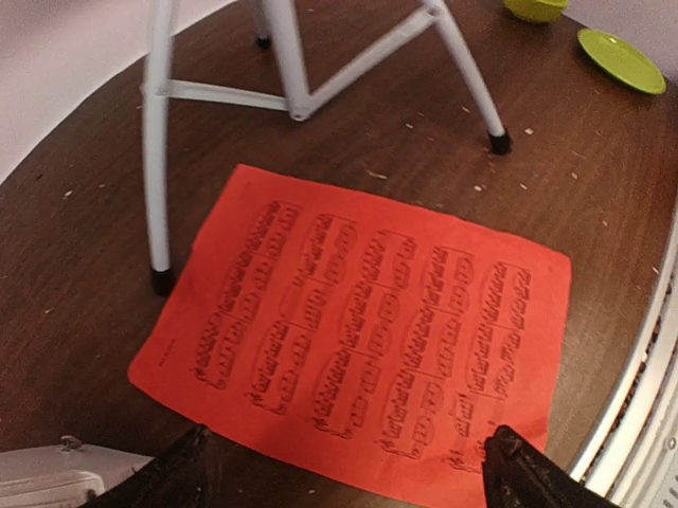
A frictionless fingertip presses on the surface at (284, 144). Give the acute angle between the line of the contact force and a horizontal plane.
90°
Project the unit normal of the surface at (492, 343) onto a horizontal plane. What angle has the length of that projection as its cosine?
89°
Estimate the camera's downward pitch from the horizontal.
64°
